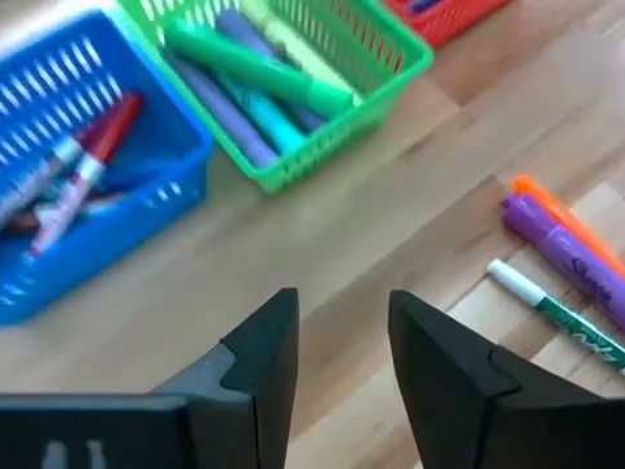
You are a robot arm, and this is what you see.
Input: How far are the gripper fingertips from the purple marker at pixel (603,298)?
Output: 178 millimeters
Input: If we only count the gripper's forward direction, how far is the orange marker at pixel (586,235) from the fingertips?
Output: 120 millimeters
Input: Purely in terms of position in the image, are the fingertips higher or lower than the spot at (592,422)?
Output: higher
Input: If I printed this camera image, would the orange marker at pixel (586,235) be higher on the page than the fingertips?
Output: yes
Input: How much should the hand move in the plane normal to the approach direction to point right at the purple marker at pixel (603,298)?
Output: 141 millimeters to the right, 48 millimeters down
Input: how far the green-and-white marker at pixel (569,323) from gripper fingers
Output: 164 millimeters
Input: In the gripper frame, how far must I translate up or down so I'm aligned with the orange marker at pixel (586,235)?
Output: 21 millimeters down
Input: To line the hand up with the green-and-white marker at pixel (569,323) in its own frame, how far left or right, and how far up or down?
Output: 122 millimeters to the right, 60 millimeters down
